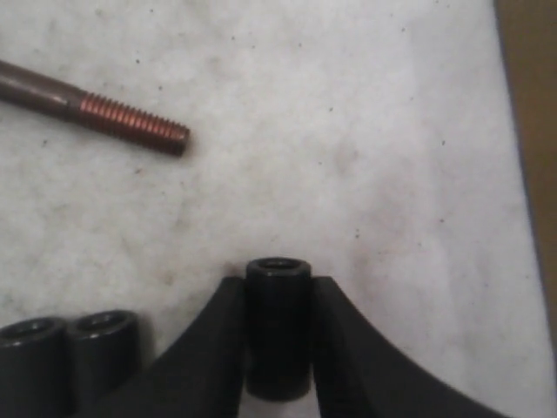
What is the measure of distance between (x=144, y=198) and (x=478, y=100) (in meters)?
0.10

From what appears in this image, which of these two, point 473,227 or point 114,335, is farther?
point 473,227

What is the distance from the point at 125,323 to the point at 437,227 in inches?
3.66

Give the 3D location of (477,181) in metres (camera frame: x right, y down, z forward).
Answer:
(0.062, -0.003, 0.133)

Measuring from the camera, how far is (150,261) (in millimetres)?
118

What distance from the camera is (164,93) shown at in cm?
11.5

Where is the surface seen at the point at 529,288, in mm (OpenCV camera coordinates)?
(81, 32, 138)

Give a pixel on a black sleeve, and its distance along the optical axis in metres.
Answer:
(277,344), 0.105 metres

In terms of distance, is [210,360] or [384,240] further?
[384,240]

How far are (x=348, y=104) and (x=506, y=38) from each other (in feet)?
0.16

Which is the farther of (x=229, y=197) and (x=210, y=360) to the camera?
(x=229, y=197)

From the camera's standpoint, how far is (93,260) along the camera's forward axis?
0.378 ft

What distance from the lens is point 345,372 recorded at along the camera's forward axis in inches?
3.12

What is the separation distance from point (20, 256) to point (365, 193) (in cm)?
9.6

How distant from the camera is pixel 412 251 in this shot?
0.13 metres

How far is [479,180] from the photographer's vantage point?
133 mm

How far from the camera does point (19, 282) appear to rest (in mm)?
113

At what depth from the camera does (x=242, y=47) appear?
0.386ft
